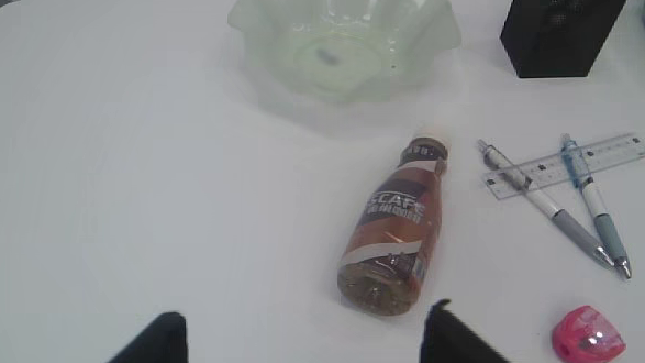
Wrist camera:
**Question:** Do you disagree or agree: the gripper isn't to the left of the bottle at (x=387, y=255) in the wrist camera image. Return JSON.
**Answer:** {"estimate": "disagree"}

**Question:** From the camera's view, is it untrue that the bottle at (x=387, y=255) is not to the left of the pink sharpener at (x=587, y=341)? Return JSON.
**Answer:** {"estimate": "yes"}

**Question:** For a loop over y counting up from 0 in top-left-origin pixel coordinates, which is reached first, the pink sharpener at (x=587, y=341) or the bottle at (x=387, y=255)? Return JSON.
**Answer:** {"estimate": "the bottle"}

